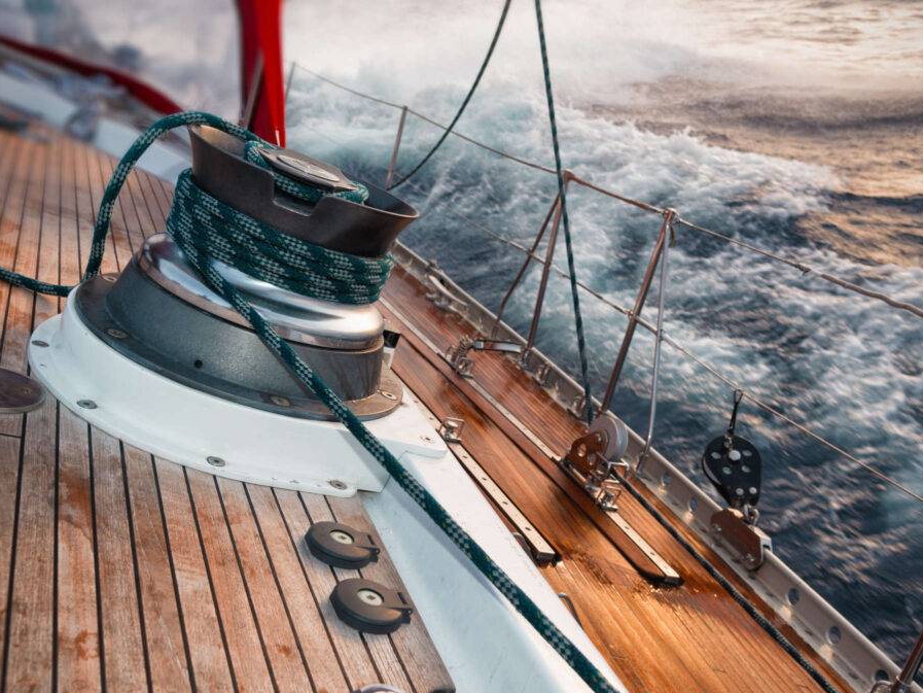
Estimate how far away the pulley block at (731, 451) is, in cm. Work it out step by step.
Edges: (735, 391), (741, 511)
Actual size ≈ 33.3 cm
Apparent size = √((741 − 735)² + (511 − 391)²) = 120 px
Focal length ≈ 700 px
Distance from the camera = focal length × actual size / apparent size = 700 × 33.3 / 120 = 194.2 cm
